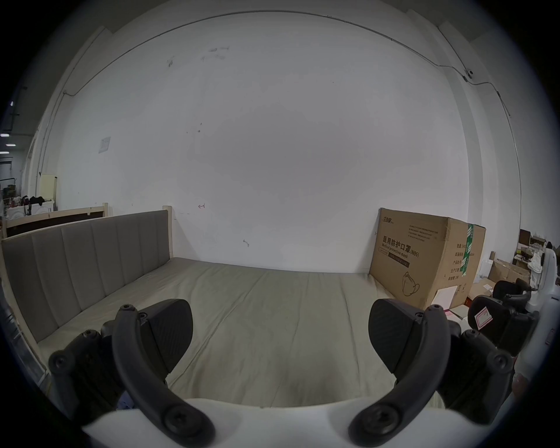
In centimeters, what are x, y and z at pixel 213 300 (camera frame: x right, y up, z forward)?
(-29.8, -34.1, 65.8)

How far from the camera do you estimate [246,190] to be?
41.28 inches

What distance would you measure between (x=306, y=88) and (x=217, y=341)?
60.31 inches

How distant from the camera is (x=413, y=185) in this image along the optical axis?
1.031m

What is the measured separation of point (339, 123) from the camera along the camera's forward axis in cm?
98.4

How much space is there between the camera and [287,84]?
937 millimetres

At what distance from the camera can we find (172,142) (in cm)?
98.7

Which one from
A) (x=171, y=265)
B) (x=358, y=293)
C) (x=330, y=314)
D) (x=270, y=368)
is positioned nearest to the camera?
(x=270, y=368)

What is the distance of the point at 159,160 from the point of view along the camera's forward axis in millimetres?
1003

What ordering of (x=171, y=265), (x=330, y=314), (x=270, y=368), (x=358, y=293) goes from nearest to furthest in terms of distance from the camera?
(x=270, y=368) < (x=330, y=314) < (x=358, y=293) < (x=171, y=265)

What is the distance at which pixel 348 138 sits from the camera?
3.283 feet

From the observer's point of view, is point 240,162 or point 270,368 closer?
point 270,368

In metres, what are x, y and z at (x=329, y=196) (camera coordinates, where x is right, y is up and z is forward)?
(0.325, 0.188, 1.058)

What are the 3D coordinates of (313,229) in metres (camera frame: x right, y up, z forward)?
(0.222, -0.034, 1.087)

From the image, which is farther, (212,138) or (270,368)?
(212,138)

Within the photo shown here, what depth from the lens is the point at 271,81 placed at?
3.057 feet

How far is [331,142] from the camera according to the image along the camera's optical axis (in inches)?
39.59

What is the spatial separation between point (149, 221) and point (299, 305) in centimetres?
97.3

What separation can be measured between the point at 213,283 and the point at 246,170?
720 millimetres

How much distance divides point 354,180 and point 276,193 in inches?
21.30

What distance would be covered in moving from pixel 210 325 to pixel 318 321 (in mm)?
419

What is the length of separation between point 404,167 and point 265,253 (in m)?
1.263

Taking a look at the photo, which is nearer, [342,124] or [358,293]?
[358,293]
